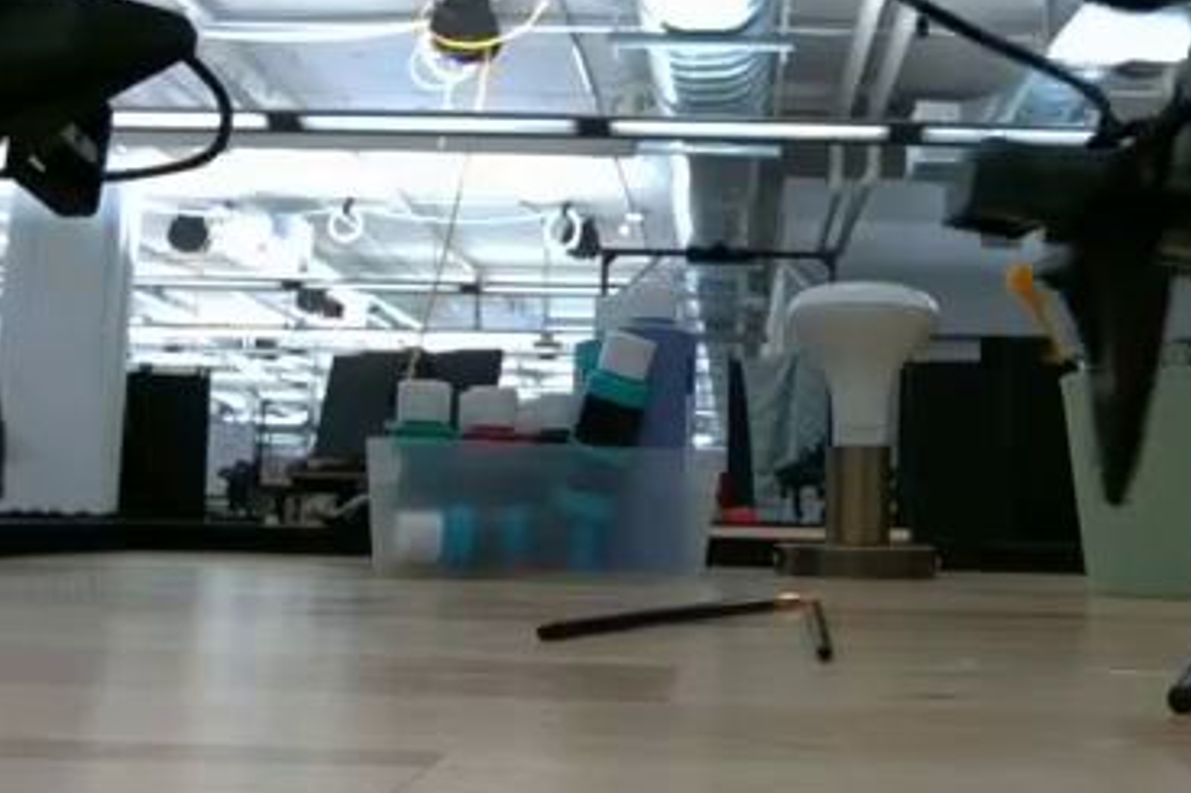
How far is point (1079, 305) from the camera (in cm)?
32.6
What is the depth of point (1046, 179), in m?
0.285
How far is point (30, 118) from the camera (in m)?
0.381
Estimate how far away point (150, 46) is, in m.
0.371
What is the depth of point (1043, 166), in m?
0.285
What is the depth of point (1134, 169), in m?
0.354
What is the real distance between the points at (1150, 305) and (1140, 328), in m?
0.007
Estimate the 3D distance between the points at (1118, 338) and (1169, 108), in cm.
9.1
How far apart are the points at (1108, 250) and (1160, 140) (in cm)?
6.4
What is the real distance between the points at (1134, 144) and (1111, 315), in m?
0.090
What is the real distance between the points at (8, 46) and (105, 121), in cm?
11.4
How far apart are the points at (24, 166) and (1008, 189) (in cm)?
39.3
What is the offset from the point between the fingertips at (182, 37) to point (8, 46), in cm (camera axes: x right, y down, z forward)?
-4.6, 1.2, -2.5
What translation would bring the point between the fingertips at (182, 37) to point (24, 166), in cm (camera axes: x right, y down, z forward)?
-9.1, 3.5, 5.2
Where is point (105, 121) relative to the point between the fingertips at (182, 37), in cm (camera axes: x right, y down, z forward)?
-7.7, 0.7, 8.4
